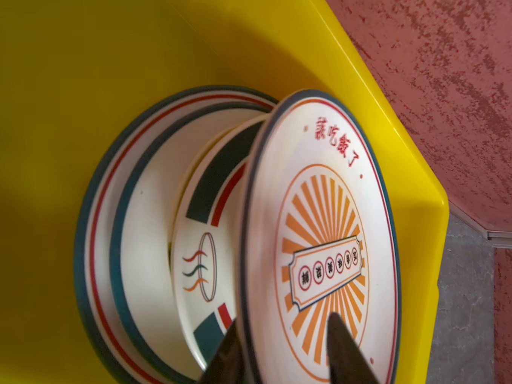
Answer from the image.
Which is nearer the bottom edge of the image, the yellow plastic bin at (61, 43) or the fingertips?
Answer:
the fingertips
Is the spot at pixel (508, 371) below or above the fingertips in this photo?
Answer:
below
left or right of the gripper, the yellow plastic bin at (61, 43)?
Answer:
left
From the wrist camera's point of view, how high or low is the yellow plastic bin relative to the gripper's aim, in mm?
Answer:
up 89 mm
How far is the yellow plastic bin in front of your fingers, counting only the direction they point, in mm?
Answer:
104 mm
